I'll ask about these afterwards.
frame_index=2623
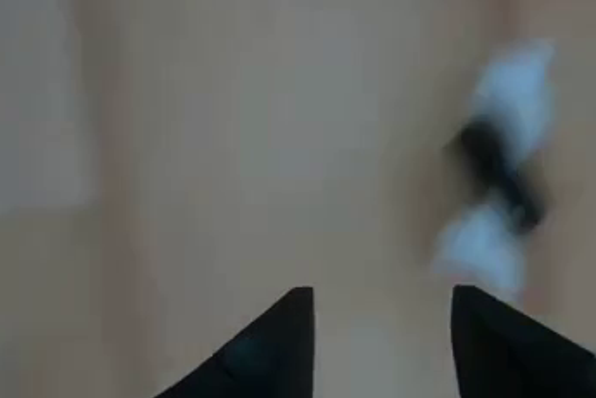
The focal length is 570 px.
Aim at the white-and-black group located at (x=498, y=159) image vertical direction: Up
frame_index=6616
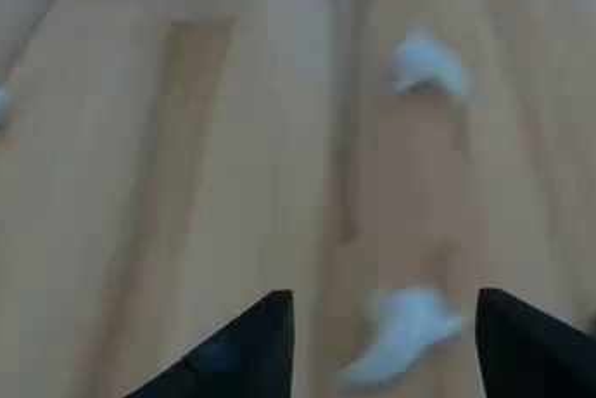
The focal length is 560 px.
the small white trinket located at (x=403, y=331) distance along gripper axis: 0.040 meters
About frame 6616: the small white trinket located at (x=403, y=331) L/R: Right
